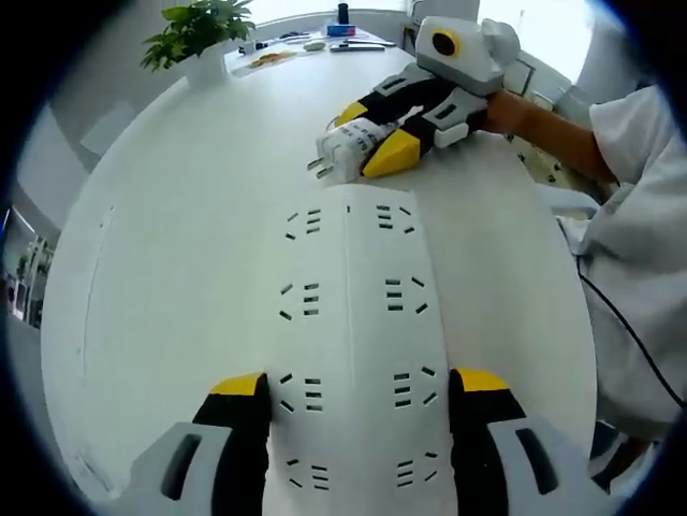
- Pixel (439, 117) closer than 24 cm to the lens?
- Yes.
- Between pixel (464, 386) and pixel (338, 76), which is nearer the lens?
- Pixel (464, 386).
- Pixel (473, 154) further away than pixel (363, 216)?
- Yes.
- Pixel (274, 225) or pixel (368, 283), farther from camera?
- Pixel (274, 225).
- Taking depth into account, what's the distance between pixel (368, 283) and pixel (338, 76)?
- Approx. 38.7 cm.
